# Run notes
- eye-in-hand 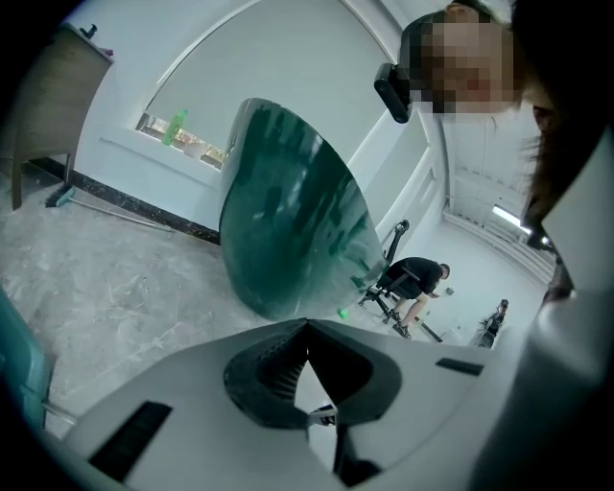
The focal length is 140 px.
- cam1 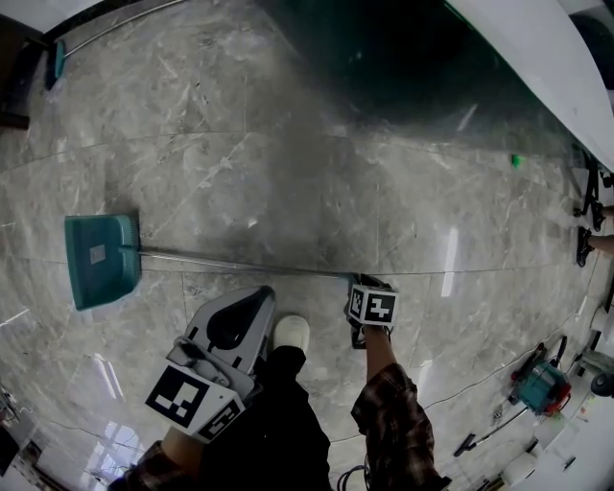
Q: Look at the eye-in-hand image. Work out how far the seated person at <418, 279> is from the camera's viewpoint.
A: 4.4 ft
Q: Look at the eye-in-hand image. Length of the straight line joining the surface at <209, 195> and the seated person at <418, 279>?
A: 6.7 ft
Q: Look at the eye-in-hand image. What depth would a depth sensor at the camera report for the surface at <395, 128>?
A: 3.6 ft
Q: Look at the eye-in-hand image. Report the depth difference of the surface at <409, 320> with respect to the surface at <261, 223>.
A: 3.6 ft
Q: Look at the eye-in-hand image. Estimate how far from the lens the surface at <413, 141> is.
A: 4.7 ft
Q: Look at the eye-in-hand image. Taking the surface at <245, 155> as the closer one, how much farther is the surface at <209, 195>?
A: 1.5 ft
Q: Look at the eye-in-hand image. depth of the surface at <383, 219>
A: 6.3 ft
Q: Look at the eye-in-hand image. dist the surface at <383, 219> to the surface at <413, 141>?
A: 3.9 ft
